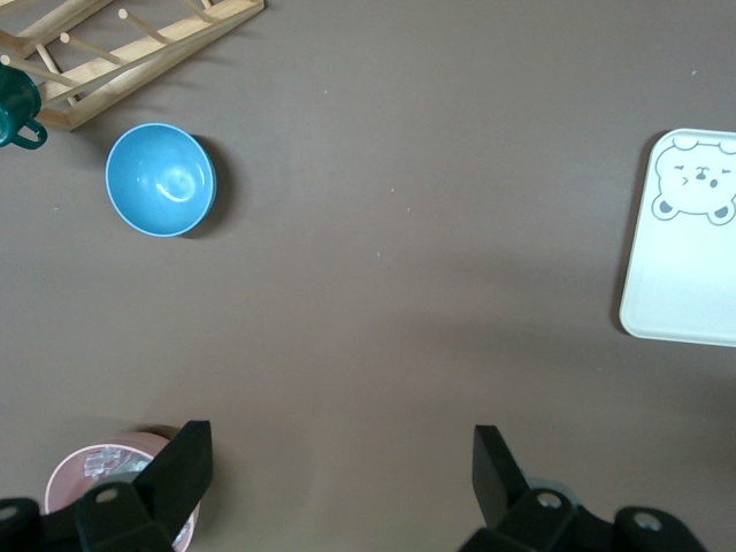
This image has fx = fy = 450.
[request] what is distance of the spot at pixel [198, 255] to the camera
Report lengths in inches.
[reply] Roughly 23.9in.
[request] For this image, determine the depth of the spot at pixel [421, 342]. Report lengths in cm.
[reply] Depth: 61.3cm.
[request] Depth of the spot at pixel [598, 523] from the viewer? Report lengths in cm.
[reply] It's roughly 10.4cm from the lens.
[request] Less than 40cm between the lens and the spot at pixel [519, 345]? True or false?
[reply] false
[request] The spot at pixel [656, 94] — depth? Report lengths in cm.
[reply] I'd say 54.4cm.
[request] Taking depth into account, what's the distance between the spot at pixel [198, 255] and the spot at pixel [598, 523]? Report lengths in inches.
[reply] Best guess: 23.1in.
